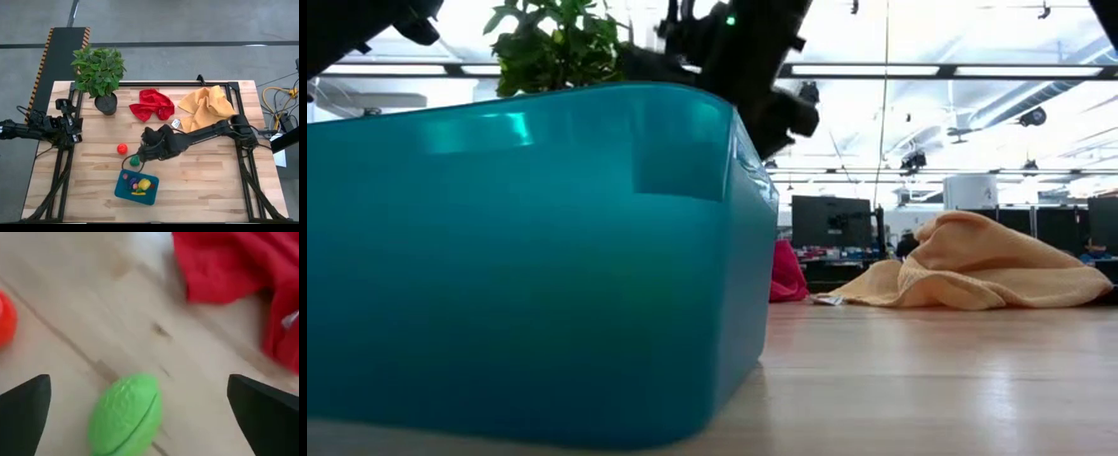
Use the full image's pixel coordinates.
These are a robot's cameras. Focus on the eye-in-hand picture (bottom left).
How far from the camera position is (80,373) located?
0.216m

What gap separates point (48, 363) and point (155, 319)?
0.109 meters

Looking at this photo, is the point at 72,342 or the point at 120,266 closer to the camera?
the point at 72,342

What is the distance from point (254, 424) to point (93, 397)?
0.146 metres

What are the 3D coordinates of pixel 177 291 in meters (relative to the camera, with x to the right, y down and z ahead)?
(0.029, -0.055, 0.267)

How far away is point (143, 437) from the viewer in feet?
0.566

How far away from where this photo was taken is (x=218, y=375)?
9.54 inches

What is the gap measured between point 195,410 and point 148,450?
0.053 m

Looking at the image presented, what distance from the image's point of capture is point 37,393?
3.40 inches

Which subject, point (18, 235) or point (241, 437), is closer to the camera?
point (241, 437)

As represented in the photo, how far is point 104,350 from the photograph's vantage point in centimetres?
22.8

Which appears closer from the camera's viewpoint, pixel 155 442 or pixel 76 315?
pixel 155 442

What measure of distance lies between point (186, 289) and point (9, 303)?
0.172 metres

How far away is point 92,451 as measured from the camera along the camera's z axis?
17.4cm

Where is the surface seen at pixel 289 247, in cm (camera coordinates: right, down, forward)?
(12.9, -8.9, 24.5)

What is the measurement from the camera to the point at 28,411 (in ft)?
0.262

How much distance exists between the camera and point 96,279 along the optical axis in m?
0.253
